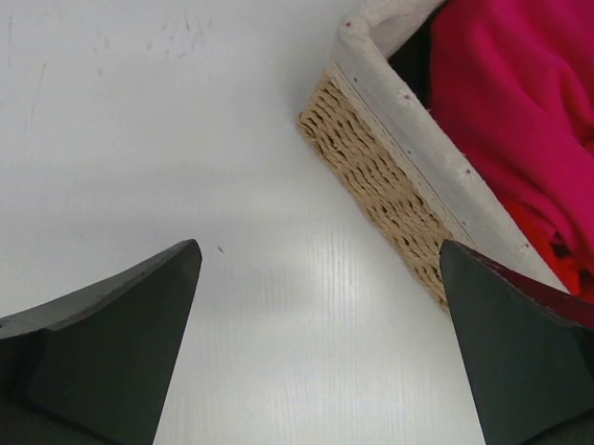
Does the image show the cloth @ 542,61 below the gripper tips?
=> No.
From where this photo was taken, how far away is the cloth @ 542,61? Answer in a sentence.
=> The distance between the lens and the cloth @ 542,61 is 237 mm.
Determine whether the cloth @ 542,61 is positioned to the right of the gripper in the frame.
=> Yes
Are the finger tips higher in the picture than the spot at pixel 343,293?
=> Yes.
